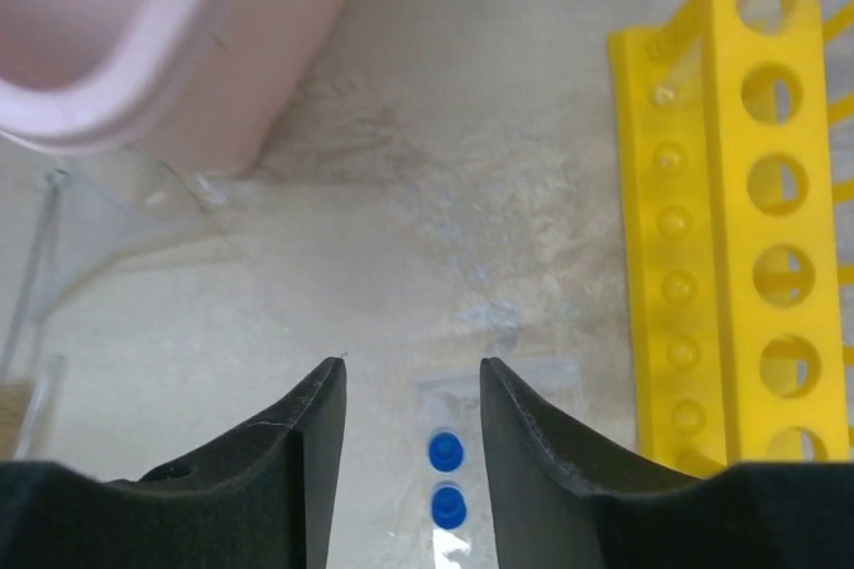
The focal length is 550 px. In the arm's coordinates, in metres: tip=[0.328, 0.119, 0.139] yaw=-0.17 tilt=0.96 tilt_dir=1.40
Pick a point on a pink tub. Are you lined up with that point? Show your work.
Pink tub: pixel (231, 44)
Where the gripper would land if lowered straight down: (417, 359)
Gap right in the image ≈ -0.060 m
Gap up in the image ≈ 0.105 m
Image right, in the arm's axes = (cos(yaw), sin(yaw)) = (cos(-0.17), sin(-0.17)) = (0.986, -0.169)
Image up, in the arm's axes = (-sin(yaw), cos(yaw)) = (0.169, 0.986)
Move = gap right × image right + gap up × image up = -0.060 × (0.986, -0.169) + 0.105 × (0.169, 0.986) = (-0.041, 0.114) m
Goal = tip + move = (0.328, 0.119) + (-0.041, 0.114) = (0.287, 0.233) m
Length of the move = √((-0.041)² + 0.114²) = 0.121 m
Lined up (within 0.02 m)? 0.121 ≥ 0.02, so no
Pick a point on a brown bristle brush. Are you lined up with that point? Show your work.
Brown bristle brush: pixel (0, 407)
Where the gripper would land if lowered straight down: (417, 359)
Gap right in the image ≈ -0.212 m
Gap up in the image ≈ -0.024 m
Image right, in the arm's axes = (cos(yaw), sin(yaw)) = (cos(-0.17), sin(-0.17)) = (0.986, -0.169)
Image up, in the arm's axes = (-sin(yaw), cos(yaw)) = (0.169, 0.986)
Move = gap right × image right + gap up × image up = -0.212 × (0.986, -0.169) + (-0.024) × (0.169, 0.986) = (-0.213, 0.012) m
Goal = tip + move = (0.328, 0.119) + (-0.213, 0.012) = (0.115, 0.131) m
Length of the move = √((-0.213)² + 0.012²) = 0.213 m
Lined up (within 0.02 m)? 0.213 ≥ 0.02, so no
